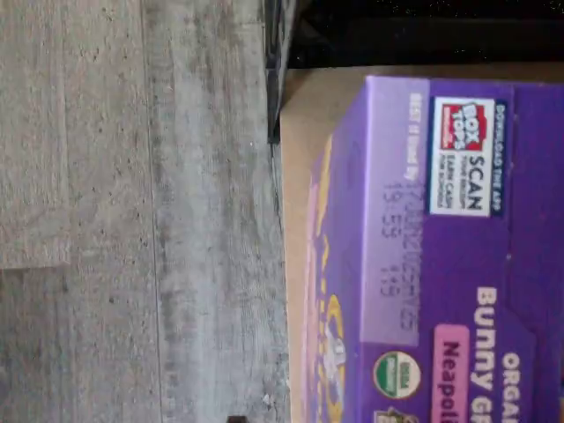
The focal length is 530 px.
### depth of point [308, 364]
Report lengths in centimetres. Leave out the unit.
21.3

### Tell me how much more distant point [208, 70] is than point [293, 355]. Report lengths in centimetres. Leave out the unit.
6.9

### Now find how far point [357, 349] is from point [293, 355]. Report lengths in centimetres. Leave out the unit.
20.5

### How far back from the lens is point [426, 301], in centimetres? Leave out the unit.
11.2

